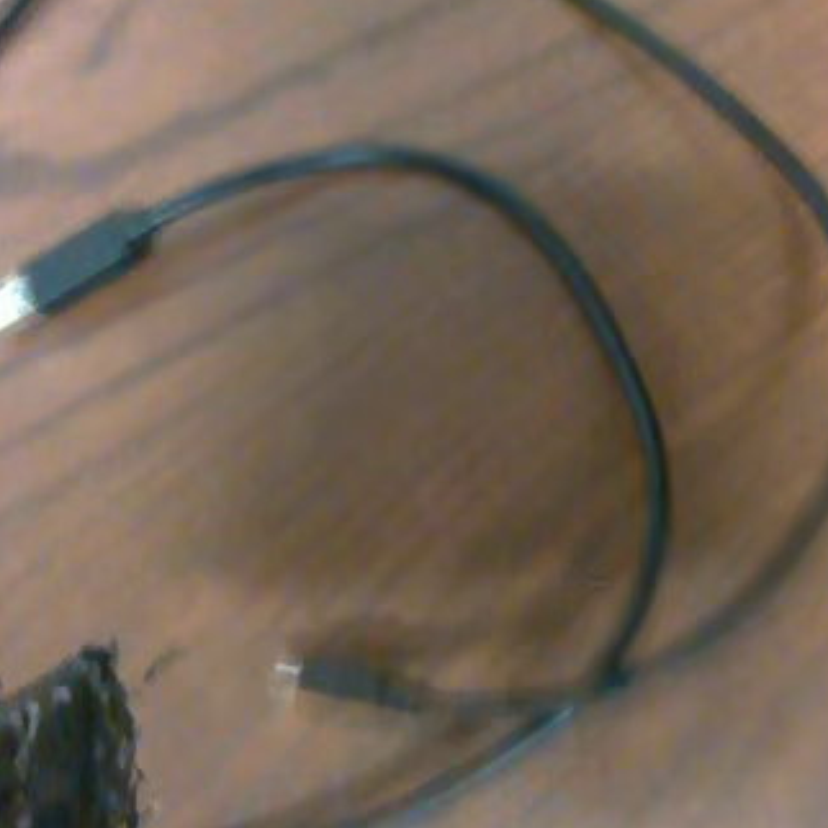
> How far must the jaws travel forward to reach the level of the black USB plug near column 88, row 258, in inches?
roughly 5.0 in
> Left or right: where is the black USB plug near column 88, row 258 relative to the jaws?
left
